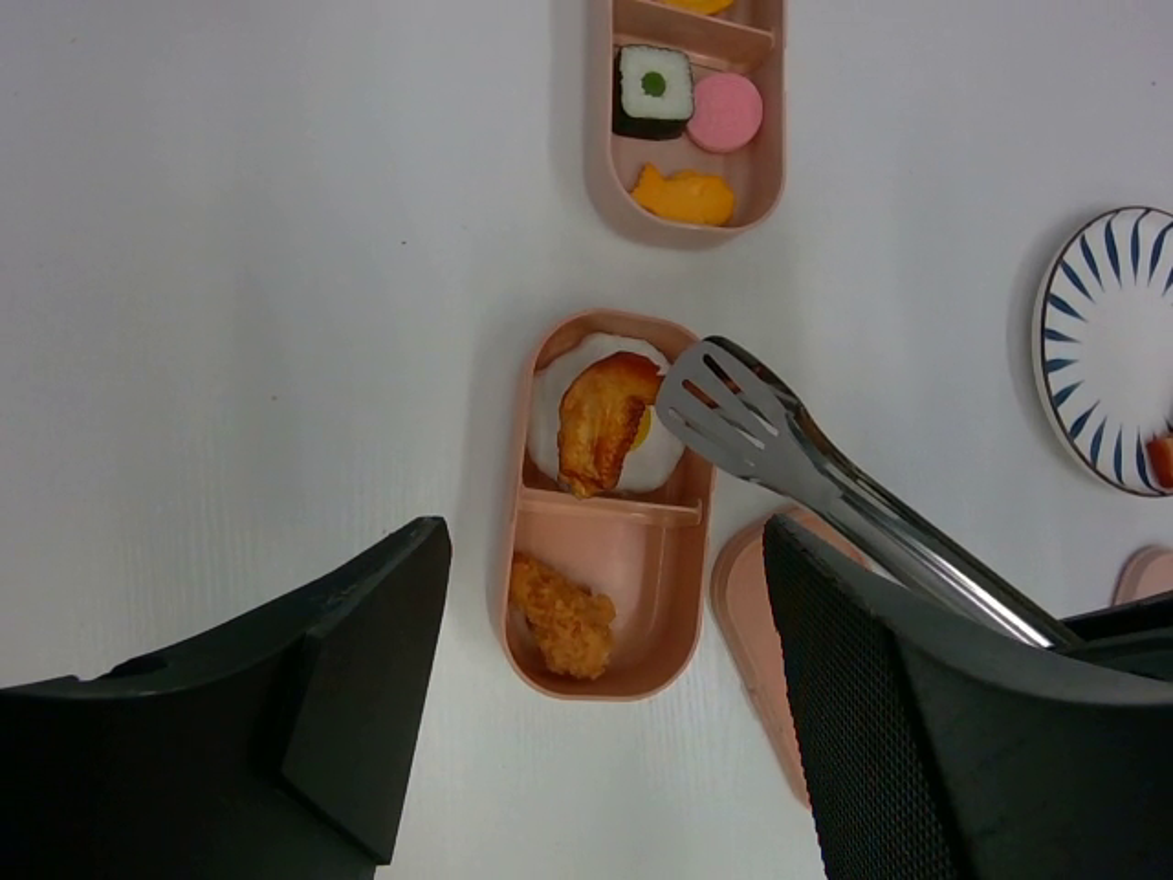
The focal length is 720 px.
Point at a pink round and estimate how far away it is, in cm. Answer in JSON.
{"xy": [726, 101], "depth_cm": 39.1}
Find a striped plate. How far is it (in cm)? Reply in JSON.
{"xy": [1106, 297], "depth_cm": 49.1}
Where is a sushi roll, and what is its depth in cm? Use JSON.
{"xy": [653, 77], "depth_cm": 37.4}
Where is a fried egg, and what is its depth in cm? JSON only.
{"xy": [653, 457], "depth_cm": 38.8}
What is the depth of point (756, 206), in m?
0.40
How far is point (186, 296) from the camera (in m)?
0.34
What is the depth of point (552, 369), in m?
0.38
